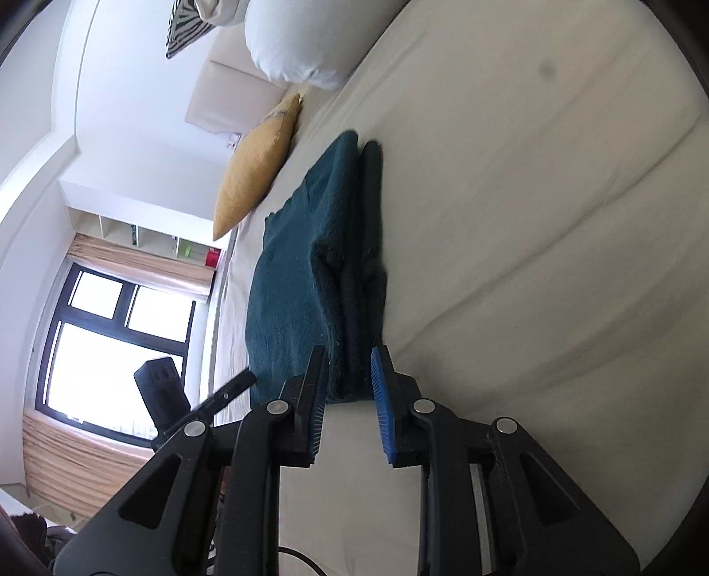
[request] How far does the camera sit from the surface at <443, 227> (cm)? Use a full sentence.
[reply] Relative to the camera, the surface at <443, 227> sits at a depth of 16.8 cm.
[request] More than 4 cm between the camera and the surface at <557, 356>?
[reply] yes
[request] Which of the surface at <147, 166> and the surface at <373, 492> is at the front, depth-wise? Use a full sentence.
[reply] Of the surface at <147, 166> and the surface at <373, 492>, the one in front from the camera's view is the surface at <373, 492>.
